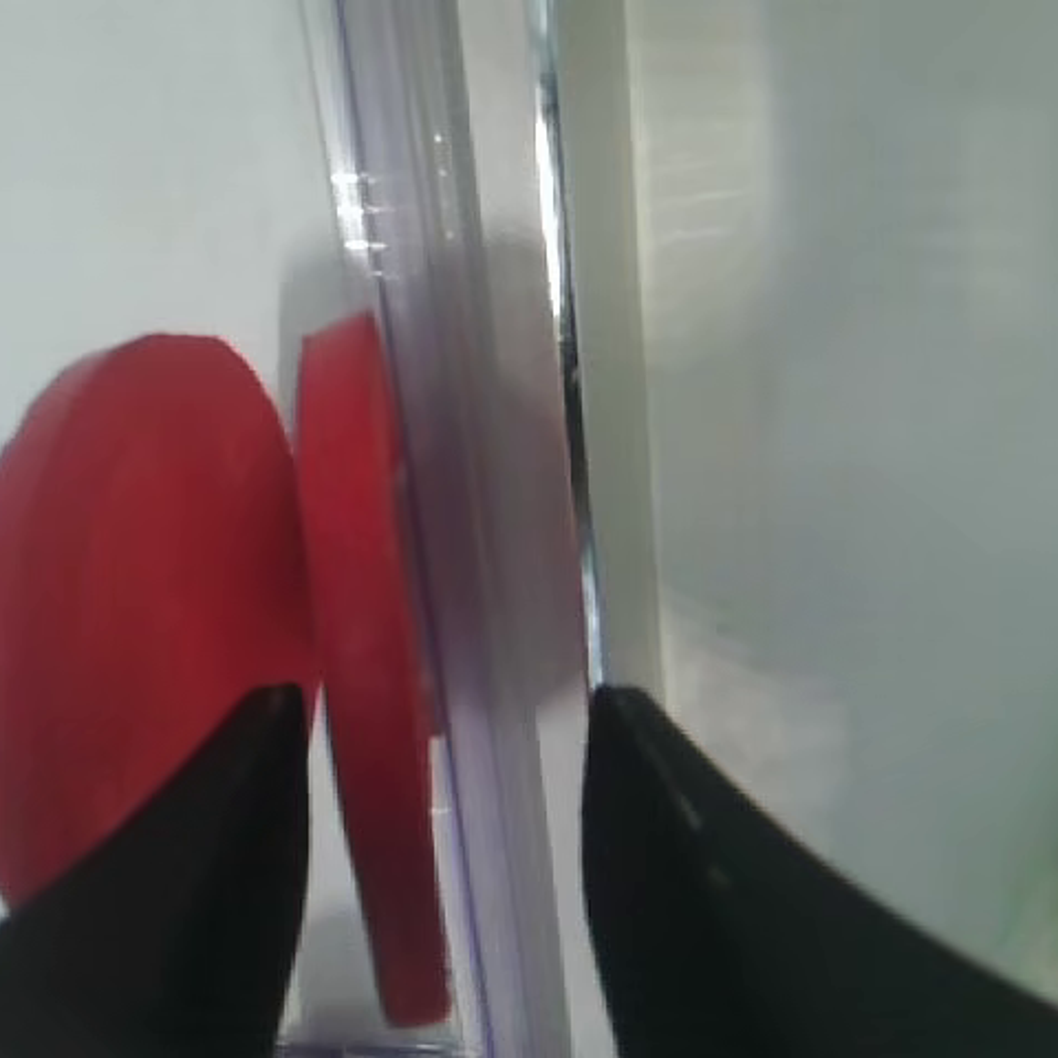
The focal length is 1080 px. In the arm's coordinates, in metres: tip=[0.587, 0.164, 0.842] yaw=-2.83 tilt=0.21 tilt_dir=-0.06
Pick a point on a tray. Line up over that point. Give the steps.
Tray: pixel (474, 576)
Spot straight below the gripper: (446, 729)
Gap right in the picture ~ -0.006 m (measured in the arm's xy plane; from this camera angle, the point appears right of the landing spot)
Gap up in the picture ~ -0.004 m
Picture right, in the arm's axes = (cos(yaw), sin(yaw)) = (cos(-2.83), sin(-2.83)) = (-0.952, -0.307)
Picture up, in the arm's axes = (-sin(yaw), cos(yaw)) = (0.307, -0.952)
Move = gap right * picture right + gap up * picture up = -0.006 * (-0.952, -0.307) + (-0.004) * (0.307, -0.952) = (0.004, 0.006) m
New position = tip + move = (0.587, 0.164) + (0.004, 0.006) = (0.591, 0.170) m
Length of the move = sqrt(0.004**2 + 0.006**2) = 0.007 m
Lined up already (within 0.02 m)? 0.007 < 0.02, so yes
